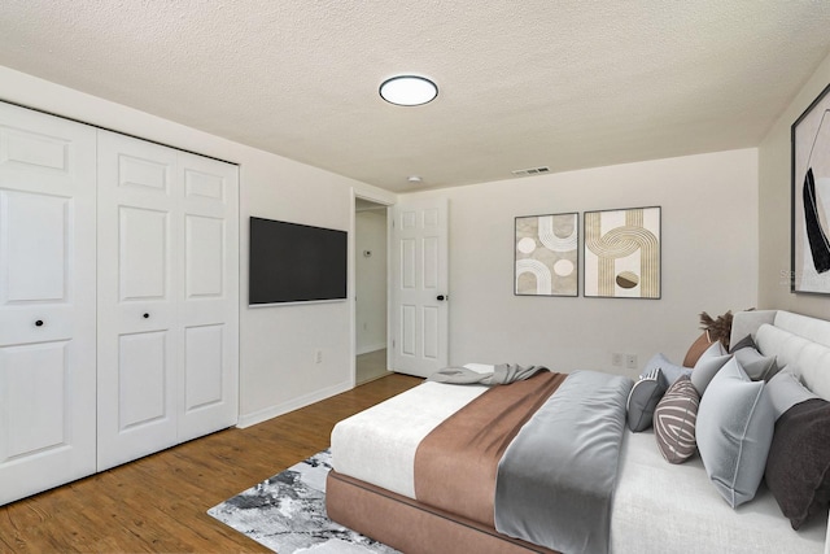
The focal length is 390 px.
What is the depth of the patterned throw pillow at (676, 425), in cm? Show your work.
Endpoints: (683, 375), (678, 464)
True span ≈ 34.9 cm
Apparent span = sqrt((683 - 678)^2 + (464 - 375)^2) = 89 px
Depth = focal length * true span / apparent span = 390 * 34.9 / 89 = 152.9 cm
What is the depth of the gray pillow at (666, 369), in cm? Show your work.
Endpoints: (652, 356), (689, 375)
True span ≈ 21.8 cm
Apparent span = sqrt((689 - 652)^2 + (375 - 356)^2) = 42 px
Depth = focal length * true span / apparent span = 390 * 21.8 / 42 = 202.4 cm
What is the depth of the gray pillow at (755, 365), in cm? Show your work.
Endpoints: (734, 358), (776, 358)
True span ≈ 17.9 cm
Apparent span = 776 - 734 = 42 px
Depth = focal length * true span / apparent span = 390 * 17.9 / 42 = 166.2 cm
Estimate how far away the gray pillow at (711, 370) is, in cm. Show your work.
Endpoints: (730, 354), (699, 395)
True span ≈ 22.3 cm
Apparent span = sqrt((730 - 699)^2 + (395 - 354)^2) = 51 px
Depth = focal length * true span / apparent span = 390 * 22.3 / 51 = 170.5 cm
